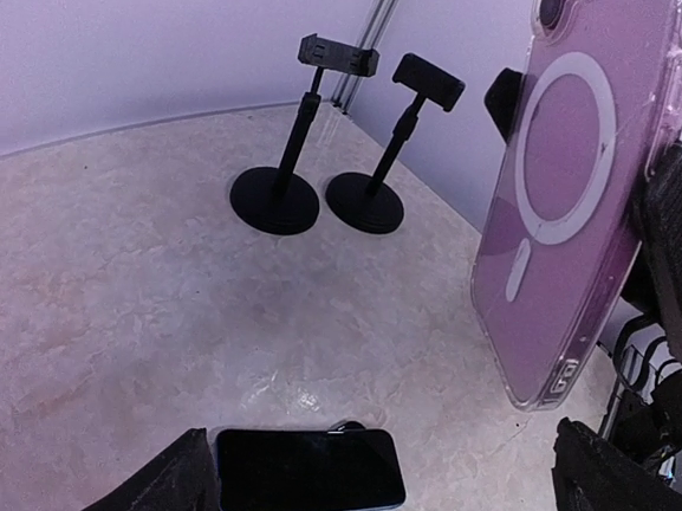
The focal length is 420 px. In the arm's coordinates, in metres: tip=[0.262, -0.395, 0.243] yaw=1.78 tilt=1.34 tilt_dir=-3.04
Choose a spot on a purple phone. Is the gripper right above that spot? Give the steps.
Purple phone: at (621, 27)
Spot straight below the gripper: below the picture
Error right in the picture ≈ 0.016 m
Error up in the picture ≈ 0.053 m
Picture right, in the arm's axes = (cos(yaw), sin(yaw)) = (cos(1.78), sin(1.78)) = (-0.208, 0.978)
Picture up, in the arm's axes = (-sin(yaw), cos(yaw)) = (-0.978, -0.208)
Move = error right × picture right + error up × picture up = 0.016 × (-0.208, 0.978) + 0.053 × (-0.978, -0.208) = (-0.055, 0.005) m
Target = tip + move = (0.262, -0.395) + (-0.055, 0.005) = (0.207, -0.390) m
Length of the move = √((-0.055)² + 0.005²) = 0.055 m
Lined up (within 0.02 m)? 0.055 ≥ 0.02, so no
